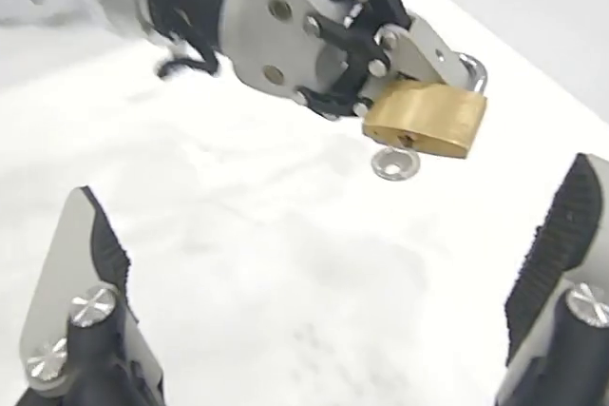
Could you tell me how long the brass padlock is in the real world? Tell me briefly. Around 4.6 centimetres, longest side.
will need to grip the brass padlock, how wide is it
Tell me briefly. I'd put it at 3.0 centimetres.
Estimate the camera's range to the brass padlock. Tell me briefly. Somewhere near 18.5 centimetres.
